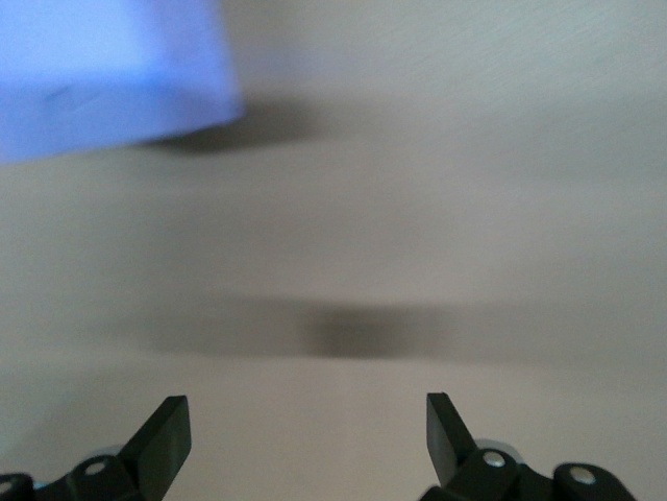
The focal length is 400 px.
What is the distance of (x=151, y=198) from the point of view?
0.186 meters

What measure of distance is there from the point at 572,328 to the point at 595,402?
0.049 m

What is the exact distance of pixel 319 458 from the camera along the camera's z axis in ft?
0.785

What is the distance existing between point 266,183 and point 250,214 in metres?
0.017

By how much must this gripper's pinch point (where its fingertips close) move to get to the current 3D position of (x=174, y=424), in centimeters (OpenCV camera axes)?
(-4.4, -0.2, -2.9)

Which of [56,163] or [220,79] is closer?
[220,79]

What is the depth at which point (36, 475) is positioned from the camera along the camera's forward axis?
26.0 centimetres

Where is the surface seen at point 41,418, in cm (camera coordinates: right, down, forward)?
(-18.0, 10.1, 24.4)

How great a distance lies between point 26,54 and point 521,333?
0.219m

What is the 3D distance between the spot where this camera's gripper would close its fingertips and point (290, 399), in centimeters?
6.6

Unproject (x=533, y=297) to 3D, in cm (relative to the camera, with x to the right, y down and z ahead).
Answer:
(9.3, 2.2, 19.0)

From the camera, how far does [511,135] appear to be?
0.164 meters

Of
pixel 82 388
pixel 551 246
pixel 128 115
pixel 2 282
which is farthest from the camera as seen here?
pixel 82 388

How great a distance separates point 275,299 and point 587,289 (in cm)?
14.8

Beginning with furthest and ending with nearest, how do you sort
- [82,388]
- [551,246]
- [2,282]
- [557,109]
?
[82,388] > [2,282] > [551,246] > [557,109]

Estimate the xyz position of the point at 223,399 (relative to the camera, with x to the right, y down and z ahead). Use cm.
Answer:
(-6.4, 8.3, 22.8)

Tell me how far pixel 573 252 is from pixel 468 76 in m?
0.091

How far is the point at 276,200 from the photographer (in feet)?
0.597

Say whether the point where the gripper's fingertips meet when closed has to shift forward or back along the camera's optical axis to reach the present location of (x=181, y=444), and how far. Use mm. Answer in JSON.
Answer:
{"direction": "back", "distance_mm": 22}

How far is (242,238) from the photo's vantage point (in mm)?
190

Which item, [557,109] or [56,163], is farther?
[56,163]

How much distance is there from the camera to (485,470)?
0.100 m

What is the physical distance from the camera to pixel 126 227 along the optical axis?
0.632ft

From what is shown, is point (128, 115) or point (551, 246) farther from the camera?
point (551, 246)

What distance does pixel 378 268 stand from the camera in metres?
0.191

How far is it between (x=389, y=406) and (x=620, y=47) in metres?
0.192

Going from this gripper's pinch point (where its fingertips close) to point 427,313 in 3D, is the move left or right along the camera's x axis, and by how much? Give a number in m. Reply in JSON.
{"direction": "right", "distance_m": 0.056}
